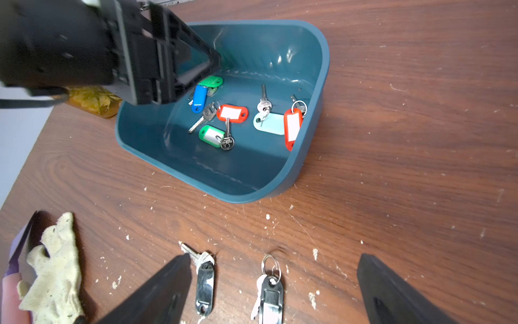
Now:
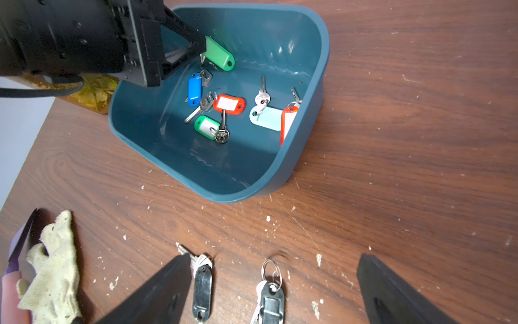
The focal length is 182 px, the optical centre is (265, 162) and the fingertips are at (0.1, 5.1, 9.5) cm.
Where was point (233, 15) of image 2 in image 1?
[233, 31]
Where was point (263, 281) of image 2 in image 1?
[263, 275]
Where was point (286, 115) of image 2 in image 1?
[286, 120]
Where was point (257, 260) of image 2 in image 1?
[257, 256]
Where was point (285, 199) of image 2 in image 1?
[283, 198]
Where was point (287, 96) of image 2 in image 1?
[288, 103]
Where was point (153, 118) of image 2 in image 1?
[156, 130]
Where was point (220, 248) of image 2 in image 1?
[222, 245]
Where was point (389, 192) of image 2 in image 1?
[378, 190]
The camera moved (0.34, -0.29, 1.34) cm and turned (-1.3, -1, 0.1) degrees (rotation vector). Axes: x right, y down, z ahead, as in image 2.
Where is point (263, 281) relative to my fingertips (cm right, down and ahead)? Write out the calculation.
In image 1: (263, 275)
Lens distortion: small
With the camera's turn undone = (263, 275) rotated by (1.3, 1, -0.1) degrees = (266, 269)
Parallax in y = 269 − 281 = -12 px
Pixels from centre = 269 − 162 = 107 px
Depth = (focal length × move down − pixels from centre × move ahead) / parallax = (182 × (-0.29) − 107 × 1.34) / (-12) = (-52.78 − 143.38) / (-12) = -196.16 / (-12) = 16.3 cm
Right of the camera ≈ -0.2 cm
Down from the camera ≈ 10.0 cm
From the fingertips = (right, down, depth) − fingertips = (-0.2, 10.0, 16.3) − (0.1, 5.1, 9.5) = (-0.3, 4.9, 6.8) cm
Between the fingers? no
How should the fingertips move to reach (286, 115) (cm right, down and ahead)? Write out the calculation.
In image 1: (286, 120)
Lens distortion: small
With the camera's turn undone = (286, 120) rotated by (1.3, 1, -0.1) degrees = (289, 115)
Parallax in x = 289 − 286 = 3 px, too small to triangulate
Depth by eye ≈ 20.1 cm
Right of the camera ≈ 2.3 cm
Down from the camera ≈ -4.8 cm
From the fingertips = (right, down, depth) − fingertips = (2.3, -4.8, 20.1) − (0.1, 5.1, 9.5) = (2.2, -9.9, 10.6) cm
Between the fingers? no
